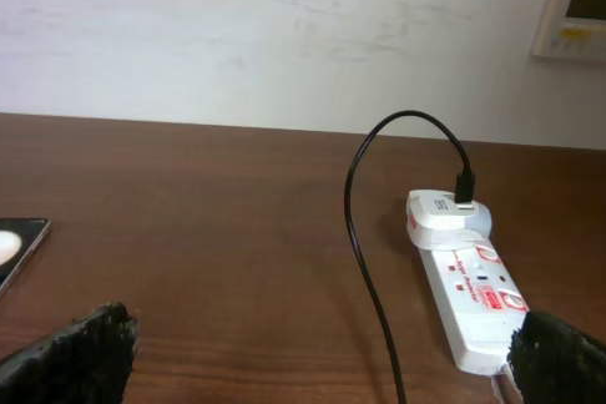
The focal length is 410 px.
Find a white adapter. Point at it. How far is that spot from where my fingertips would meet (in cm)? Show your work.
Where the fingertips would meet: at (327, 327), depth ≈ 9.5 cm
White adapter: at (483, 308), depth ≈ 29.6 cm
Forward = object depth - fingertip depth = 29.6 - 9.5 = 20.1 cm
Right of the fingertips ≈ 11.4 cm
Down from the fingertips ≈ 6.1 cm
Straight-line distance = sqrt(forward^2 + right^2 + down^2) = sqrt(20.1^2 + 11.4^2 + 6.1^2) = 23.9 cm
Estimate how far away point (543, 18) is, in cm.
55.2
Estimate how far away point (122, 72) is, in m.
0.570
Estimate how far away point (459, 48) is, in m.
0.570
